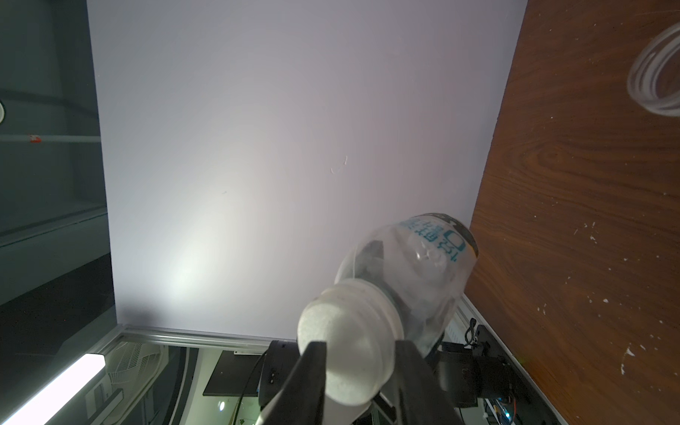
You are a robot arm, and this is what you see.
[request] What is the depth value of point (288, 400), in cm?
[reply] 6.5 centimeters
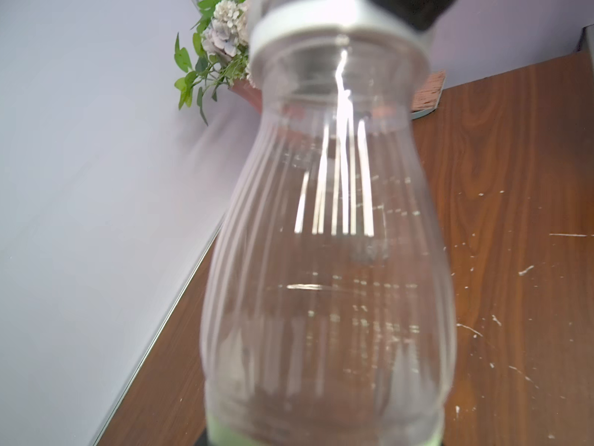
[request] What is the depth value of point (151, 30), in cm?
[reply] 56.9 centimeters
